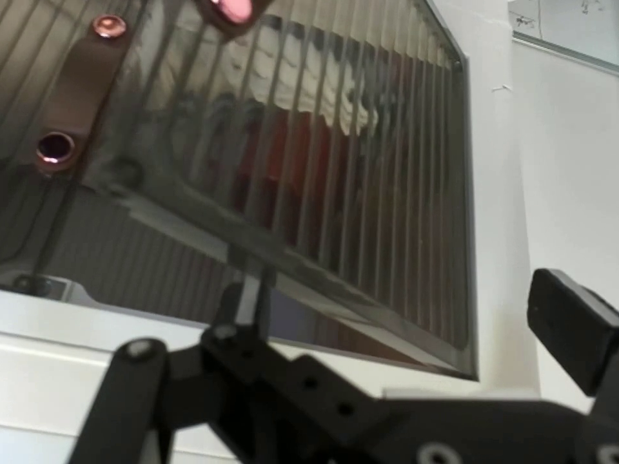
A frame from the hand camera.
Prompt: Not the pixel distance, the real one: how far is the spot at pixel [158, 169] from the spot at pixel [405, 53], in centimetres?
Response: 17.9 centimetres

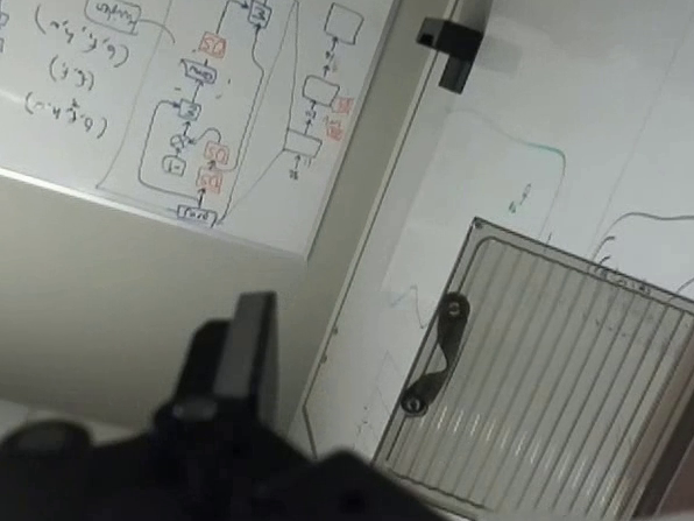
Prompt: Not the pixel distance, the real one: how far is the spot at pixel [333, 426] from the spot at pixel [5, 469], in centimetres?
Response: 266.0 centimetres

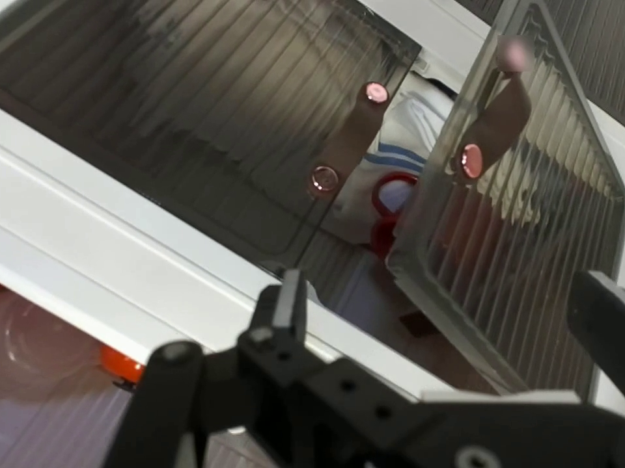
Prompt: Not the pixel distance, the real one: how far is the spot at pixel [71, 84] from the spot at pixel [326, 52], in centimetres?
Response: 15.5 centimetres

